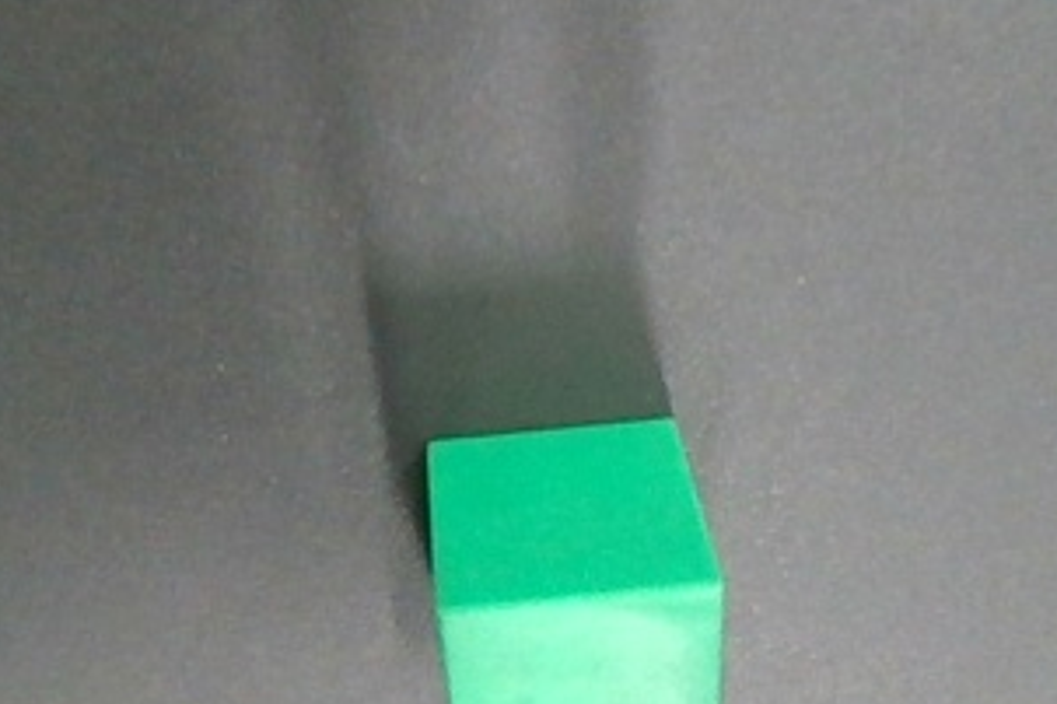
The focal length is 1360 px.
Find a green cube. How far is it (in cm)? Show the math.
Pixel: (575, 576)
Opposite edges: (438, 619), (724, 590)
Span in the image = √((724 - 438)² + (619 - 590)²) = 287 px
Actual span ≈ 3.5 cm
Depth = focal length · actual span / span in the image = 1360 · 3.5 / 287 = 16.6 cm
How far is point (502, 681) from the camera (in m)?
0.172
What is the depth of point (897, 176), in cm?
17.2
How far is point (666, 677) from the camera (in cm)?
17.4
